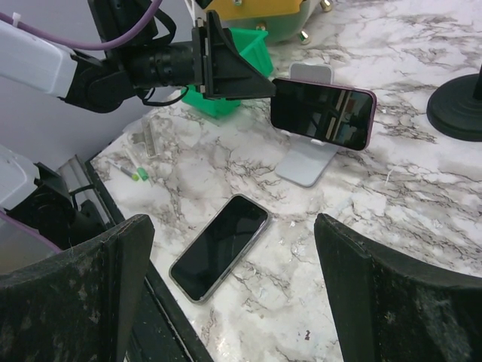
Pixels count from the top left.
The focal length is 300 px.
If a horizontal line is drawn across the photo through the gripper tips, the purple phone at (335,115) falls above it.
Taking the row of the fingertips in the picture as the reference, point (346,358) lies below it.
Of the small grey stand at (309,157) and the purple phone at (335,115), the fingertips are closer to the purple phone.
